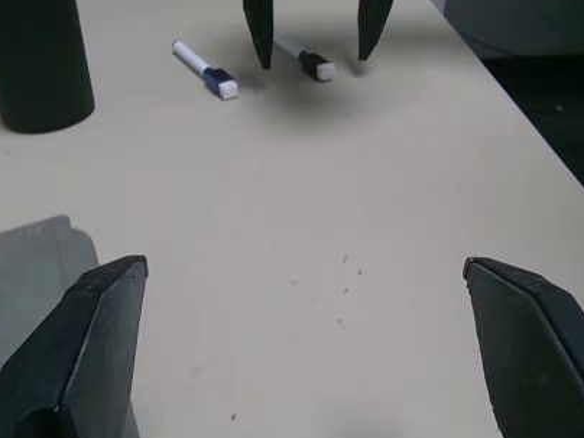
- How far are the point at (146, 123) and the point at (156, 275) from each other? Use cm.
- 15.0 cm
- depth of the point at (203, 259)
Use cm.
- 24.9 cm
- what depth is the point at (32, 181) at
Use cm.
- 30.7 cm
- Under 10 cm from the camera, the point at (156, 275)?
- no
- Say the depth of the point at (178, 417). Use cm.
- 18.3 cm
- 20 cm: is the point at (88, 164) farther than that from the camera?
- yes
